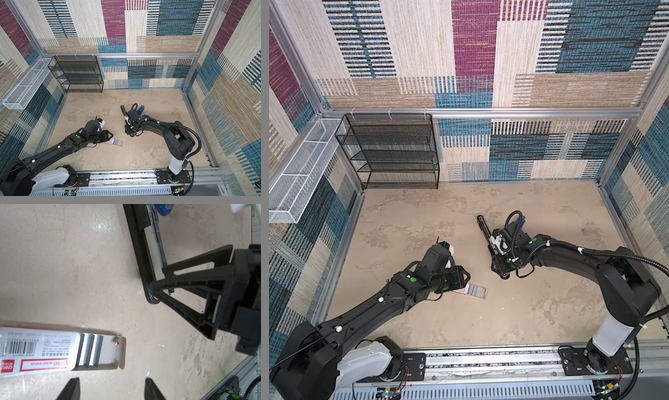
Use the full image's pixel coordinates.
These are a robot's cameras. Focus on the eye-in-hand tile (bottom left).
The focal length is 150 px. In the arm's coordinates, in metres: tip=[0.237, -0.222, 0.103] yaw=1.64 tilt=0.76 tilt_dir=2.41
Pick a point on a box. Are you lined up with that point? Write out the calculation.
Box: at (32, 354)
Going straight down, the gripper lands at: (65, 353)
Offset right in the image ≈ -0.031 m
Offset up in the image ≈ 0.004 m
Image right, in the arm's axes = (cos(yaw), sin(yaw)) = (cos(1.64), sin(1.64)) = (-0.069, 0.998)
Image up, in the arm's axes = (-sin(yaw), cos(yaw)) = (-0.998, -0.069)
Move = offset right · image right + offset up · image up = -0.031 · (-0.069, 0.998) + 0.004 · (-0.998, -0.069) = (-0.002, -0.031) m
Goal = tip + move = (0.237, -0.222) + (-0.002, -0.031) = (0.235, -0.253) m
Distance to move = √((-0.002)² + (-0.031)²) = 0.031 m
Lined up (within 0.02 m)? 0.031 ≥ 0.02, so no
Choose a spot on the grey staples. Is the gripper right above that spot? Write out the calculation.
Grey staples: at (90, 351)
Going straight down, the gripper lands at: (65, 353)
Offset right in the image ≈ 0.029 m
Offset up in the image ≈ -0.003 m
Image right, in the arm's axes = (cos(yaw), sin(yaw)) = (cos(1.64), sin(1.64)) = (-0.069, 0.998)
Image up, in the arm's axes = (-sin(yaw), cos(yaw)) = (-0.998, -0.069)
Move = offset right · image right + offset up · image up = 0.029 · (-0.069, 0.998) + (-0.003) · (-0.998, -0.069) = (0.001, 0.029) m
Goal = tip + move = (0.237, -0.222) + (0.001, 0.029) = (0.238, -0.193) m
Distance to move = √(0.001² + 0.029²) = 0.029 m
Lined up (within 0.02 m)? 0.029 ≥ 0.02, so no
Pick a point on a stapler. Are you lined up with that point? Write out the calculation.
Stapler: at (139, 237)
Going straight down, the gripper lands at: (65, 353)
Offset right in the image ≈ 0.103 m
Offset up in the image ≈ 0.135 m
Image right, in the arm's axes = (cos(yaw), sin(yaw)) = (cos(1.64), sin(1.64)) = (-0.069, 0.998)
Image up, in the arm's axes = (-sin(yaw), cos(yaw)) = (-0.998, -0.069)
Move = offset right · image right + offset up · image up = 0.103 · (-0.069, 0.998) + 0.135 · (-0.998, -0.069) = (-0.142, 0.093) m
Goal = tip + move = (0.237, -0.222) + (-0.142, 0.093) = (0.095, -0.129) m
Distance to move = √((-0.142)² + 0.093²) = 0.170 m
Lined up (within 0.02 m)? 0.170 ≥ 0.02, so no
